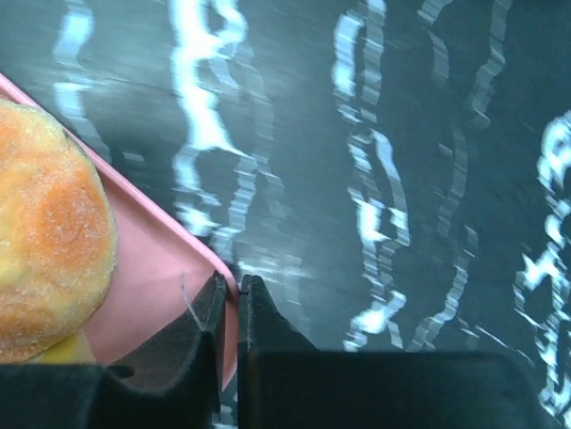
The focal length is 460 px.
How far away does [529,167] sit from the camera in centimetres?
19.8

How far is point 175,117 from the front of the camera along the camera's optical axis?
0.146 m

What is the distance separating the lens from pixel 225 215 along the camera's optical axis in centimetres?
15.7

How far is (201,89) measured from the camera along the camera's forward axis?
0.485ft

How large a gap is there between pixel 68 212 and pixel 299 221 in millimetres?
81

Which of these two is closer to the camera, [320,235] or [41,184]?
[41,184]

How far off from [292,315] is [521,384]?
0.450 feet

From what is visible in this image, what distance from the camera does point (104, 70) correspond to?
137 mm

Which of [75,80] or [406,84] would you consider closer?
[75,80]

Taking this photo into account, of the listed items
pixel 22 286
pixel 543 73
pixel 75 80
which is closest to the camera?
pixel 22 286

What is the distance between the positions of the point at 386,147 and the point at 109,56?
10.0cm

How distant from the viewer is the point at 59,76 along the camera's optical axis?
0.437ft

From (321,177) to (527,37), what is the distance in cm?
10.1

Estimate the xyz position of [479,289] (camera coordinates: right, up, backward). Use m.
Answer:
(0.082, -0.032, -0.199)

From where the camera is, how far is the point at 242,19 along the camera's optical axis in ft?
0.489

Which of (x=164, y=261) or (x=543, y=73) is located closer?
(x=164, y=261)

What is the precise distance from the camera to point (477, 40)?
0.180 meters

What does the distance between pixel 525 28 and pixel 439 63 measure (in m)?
0.041

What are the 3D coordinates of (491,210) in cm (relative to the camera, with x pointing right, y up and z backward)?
(8.4, 0.1, -19.5)

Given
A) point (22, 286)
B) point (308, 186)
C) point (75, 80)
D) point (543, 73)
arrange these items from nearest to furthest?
point (22, 286), point (75, 80), point (308, 186), point (543, 73)

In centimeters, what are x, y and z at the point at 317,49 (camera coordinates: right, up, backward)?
(1.1, 5.6, -15.9)

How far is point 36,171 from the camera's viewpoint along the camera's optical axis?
4.17 inches
